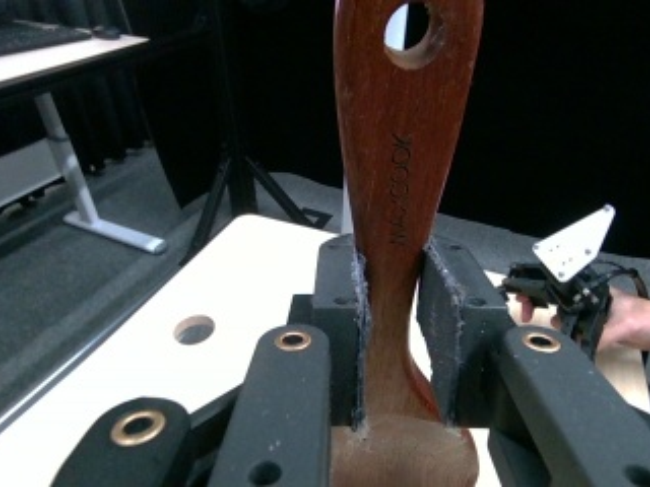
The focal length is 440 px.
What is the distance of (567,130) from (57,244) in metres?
1.875

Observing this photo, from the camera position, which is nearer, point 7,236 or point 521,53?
point 521,53

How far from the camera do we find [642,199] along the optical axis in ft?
4.001

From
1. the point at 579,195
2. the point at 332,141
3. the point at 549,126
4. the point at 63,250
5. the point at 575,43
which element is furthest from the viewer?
the point at 63,250

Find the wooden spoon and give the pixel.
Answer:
(399, 203)

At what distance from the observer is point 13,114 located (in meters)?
1.656

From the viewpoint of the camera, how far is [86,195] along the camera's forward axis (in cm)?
180.6

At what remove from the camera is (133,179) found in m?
2.225

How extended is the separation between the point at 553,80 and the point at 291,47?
29.90 inches

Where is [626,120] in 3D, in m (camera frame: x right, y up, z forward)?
(0.796, 0.325, 1.109)

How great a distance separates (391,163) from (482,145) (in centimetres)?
133.2

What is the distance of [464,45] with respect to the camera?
71mm

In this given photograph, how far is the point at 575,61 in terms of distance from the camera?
1.073 meters

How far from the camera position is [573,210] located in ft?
4.313

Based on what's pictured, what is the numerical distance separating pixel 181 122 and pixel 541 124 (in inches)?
45.16

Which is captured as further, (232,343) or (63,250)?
(63,250)

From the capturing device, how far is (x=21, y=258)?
1.748m

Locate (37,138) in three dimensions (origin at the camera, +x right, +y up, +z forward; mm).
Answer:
(-1048, 383, 1669)
